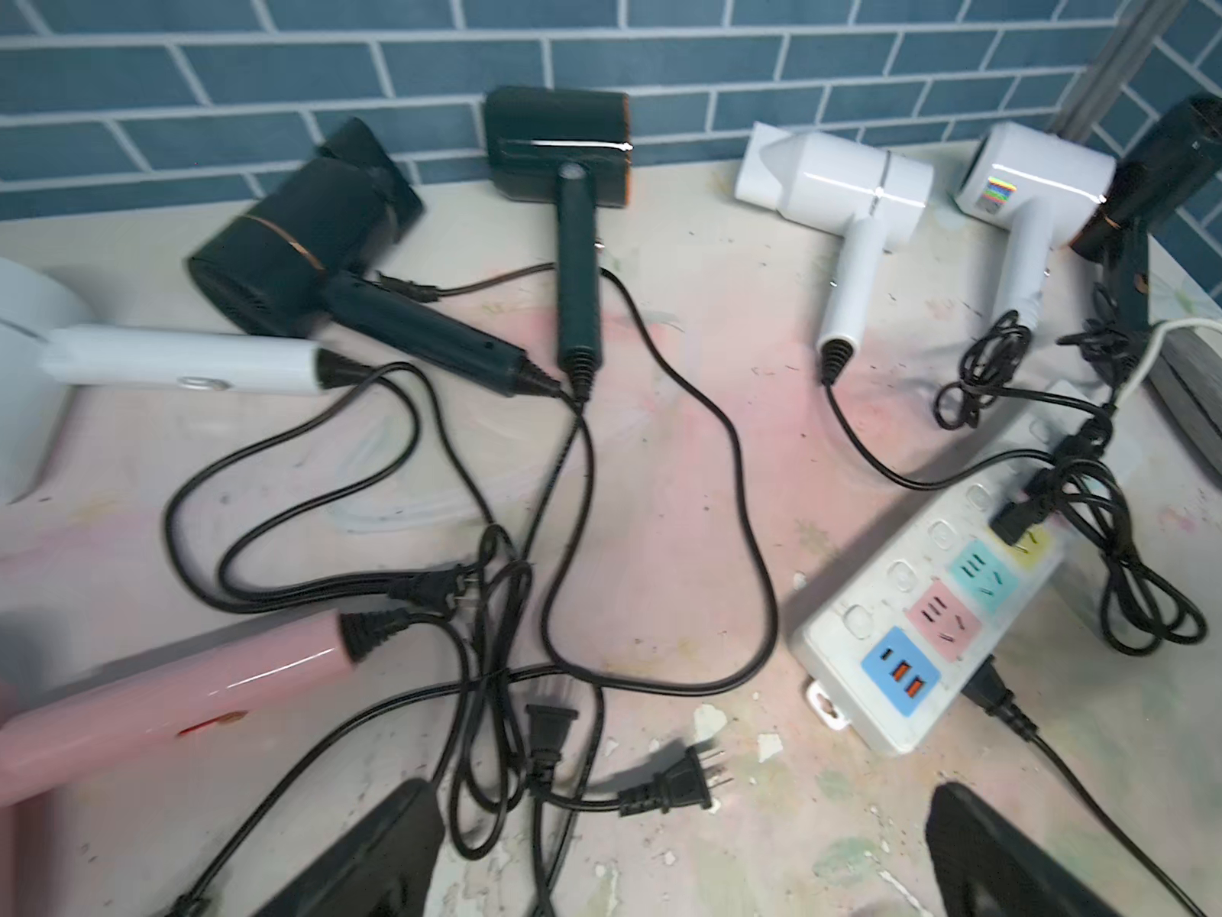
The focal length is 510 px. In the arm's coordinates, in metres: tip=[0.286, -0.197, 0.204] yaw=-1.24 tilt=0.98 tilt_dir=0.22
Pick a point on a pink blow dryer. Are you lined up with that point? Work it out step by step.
Pink blow dryer: at (231, 679)
Spot straight below the gripper: (628, 788)
Offset right in the image ~ -0.181 m
Offset up in the image ~ 0.041 m
Image right, in the arm's axes = (cos(yaw), sin(yaw)) = (cos(-1.24), sin(-1.24)) = (0.325, -0.946)
Image up, in the arm's axes = (-sin(yaw), cos(yaw)) = (0.946, 0.325)
Move = offset right * image right + offset up * image up = -0.181 * (0.325, -0.946) + 0.041 * (0.946, 0.325) = (-0.020, 0.185) m
New position = tip + move = (0.286, -0.197) + (-0.020, 0.185) = (0.266, -0.012) m
Distance to move = sqrt((-0.020)**2 + 0.185**2) = 0.186 m
Lined up (within 0.02 m)? 0.186 >= 0.02, so no
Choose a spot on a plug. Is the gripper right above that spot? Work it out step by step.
Plug: at (683, 785)
Spot straight below the gripper: (628, 788)
Offset right in the image ~ 0.027 m
Offset up in the image ~ 0.001 m
Image right, in the arm's axes = (cos(yaw), sin(yaw)) = (cos(-1.24), sin(-1.24)) = (0.325, -0.946)
Image up, in the arm's axes = (-sin(yaw), cos(yaw)) = (0.946, 0.325)
Move = offset right * image right + offset up * image up = 0.027 * (0.325, -0.946) + 0.001 * (0.946, 0.325) = (0.010, -0.025) m
New position = tip + move = (0.286, -0.197) + (0.010, -0.025) = (0.296, -0.222) m
Distance to move = sqrt(0.010**2 + (-0.025)**2) = 0.027 m
Lined up (within 0.02 m)? 0.027 >= 0.02, so no
